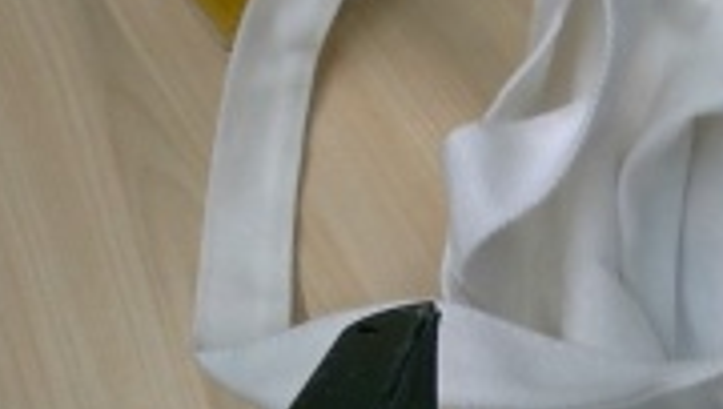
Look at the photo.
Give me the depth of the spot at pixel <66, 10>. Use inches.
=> about 13.4 in
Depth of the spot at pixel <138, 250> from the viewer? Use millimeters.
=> about 268 mm
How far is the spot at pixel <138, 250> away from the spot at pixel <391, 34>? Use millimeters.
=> about 97 mm
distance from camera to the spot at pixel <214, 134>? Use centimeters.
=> about 25.8 cm
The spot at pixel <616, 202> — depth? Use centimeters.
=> about 17.9 cm
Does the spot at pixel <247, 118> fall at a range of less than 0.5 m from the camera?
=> yes
